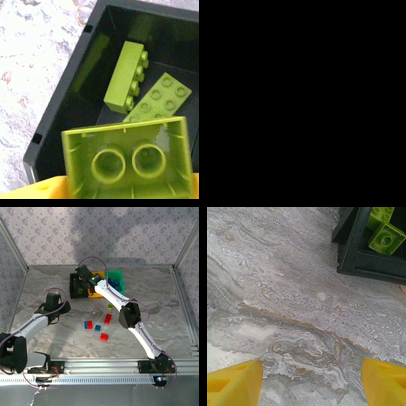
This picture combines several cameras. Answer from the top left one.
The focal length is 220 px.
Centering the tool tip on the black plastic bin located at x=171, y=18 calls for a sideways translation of thirty-two millimetres to the right.
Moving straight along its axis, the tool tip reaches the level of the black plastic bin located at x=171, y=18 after one hundred four millimetres.
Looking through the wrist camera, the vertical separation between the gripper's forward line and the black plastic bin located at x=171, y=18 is sixty-one millimetres up.
